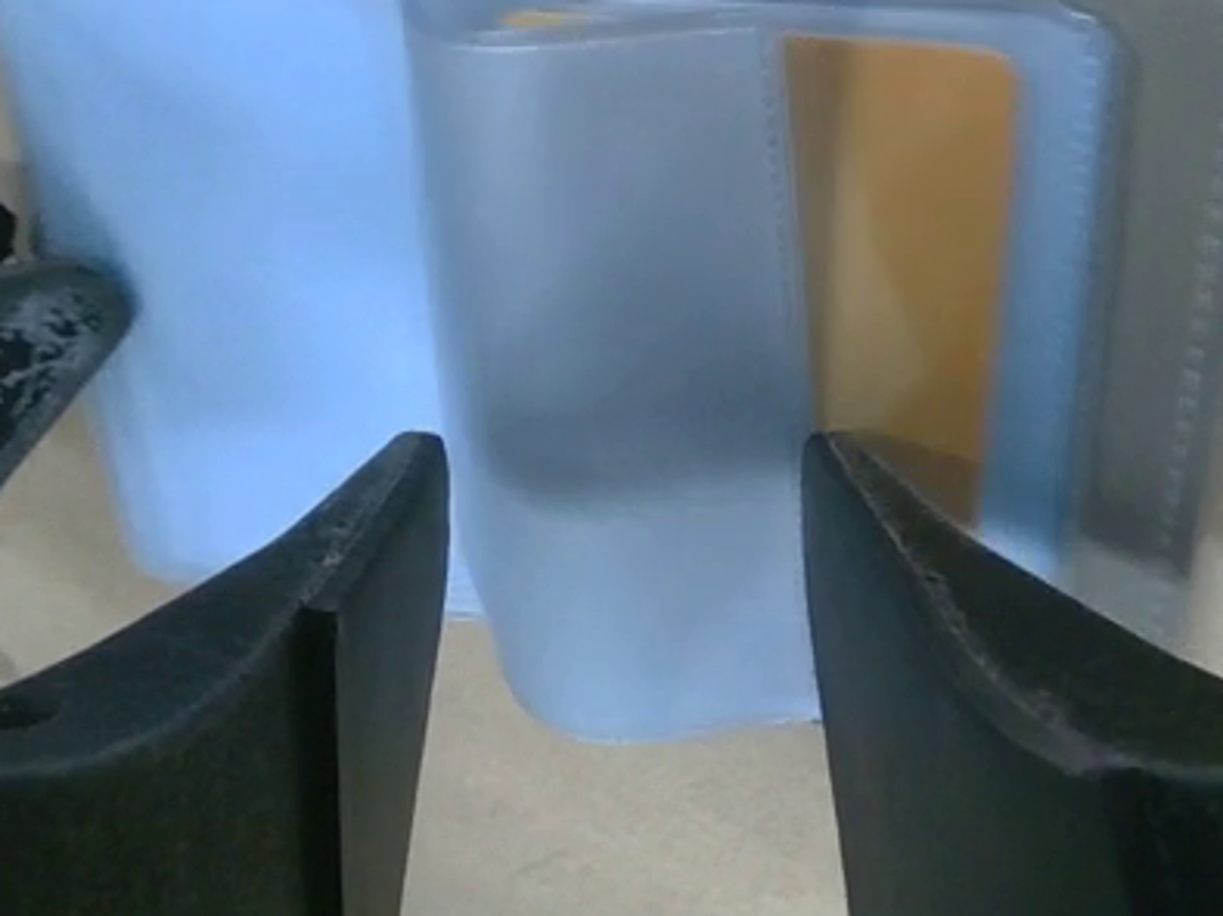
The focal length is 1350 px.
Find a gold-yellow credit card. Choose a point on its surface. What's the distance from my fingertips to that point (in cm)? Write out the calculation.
Where the fingertips would meet: pixel (622, 458), depth ≈ 15.0 cm
Gold-yellow credit card: pixel (892, 206), depth ≈ 14.0 cm
Ahead = object depth - fingertip depth = 14.0 - 15.0 = -1.0 cm
Right of the fingertips ≈ 2.8 cm
Down from the fingertips ≈ -2.7 cm
Distance = √(ahead² + right² + down²) = √((-1.0)² + 2.8² + (-2.7)²) = 4.0 cm
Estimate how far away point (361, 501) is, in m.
0.12
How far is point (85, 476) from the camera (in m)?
0.24
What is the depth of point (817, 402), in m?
0.15
